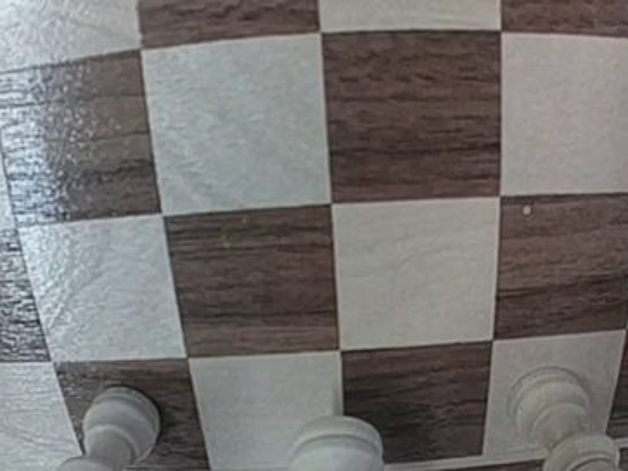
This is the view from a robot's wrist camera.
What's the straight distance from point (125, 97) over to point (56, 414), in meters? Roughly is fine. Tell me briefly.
Going straight from point (125, 97) to point (56, 414) covers 0.07 m.

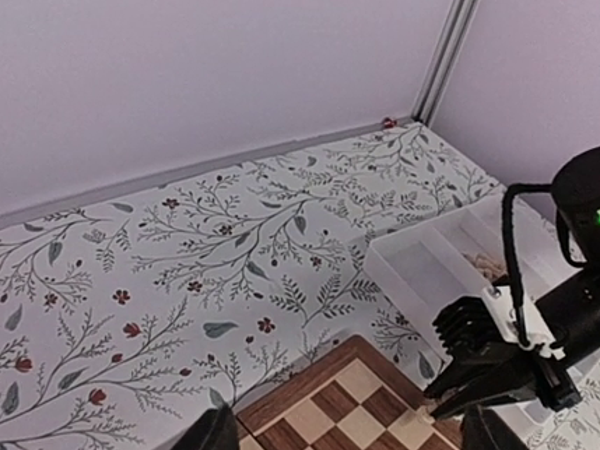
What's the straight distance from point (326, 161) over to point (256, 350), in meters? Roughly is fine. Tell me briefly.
Going straight from point (326, 161) to point (256, 350) covers 0.33 m.

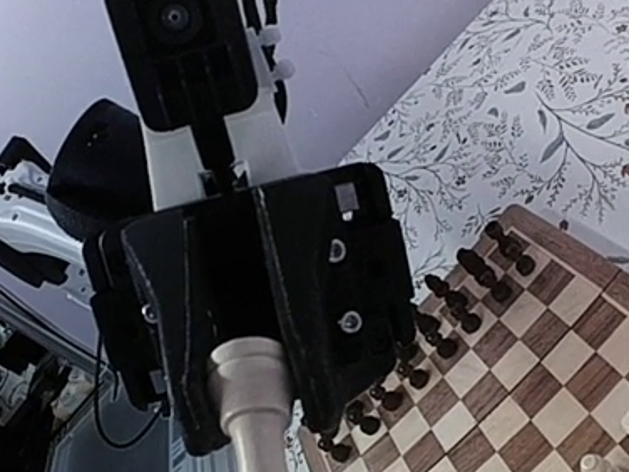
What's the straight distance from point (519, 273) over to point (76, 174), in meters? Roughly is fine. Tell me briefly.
Going straight from point (519, 273) to point (76, 174) covers 0.33 m.

